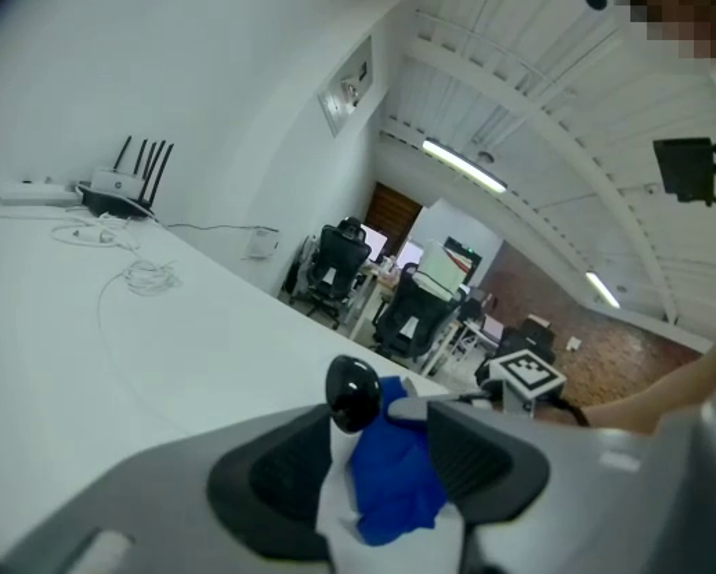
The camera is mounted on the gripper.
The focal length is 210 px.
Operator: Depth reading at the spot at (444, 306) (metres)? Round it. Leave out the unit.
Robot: 1.4
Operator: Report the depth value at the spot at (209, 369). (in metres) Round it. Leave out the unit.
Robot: 0.2
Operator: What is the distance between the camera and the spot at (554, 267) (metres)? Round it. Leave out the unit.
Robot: 3.1
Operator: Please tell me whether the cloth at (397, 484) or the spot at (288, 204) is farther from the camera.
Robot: spot at (288, 204)
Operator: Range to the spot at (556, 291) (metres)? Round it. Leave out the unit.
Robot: 3.9
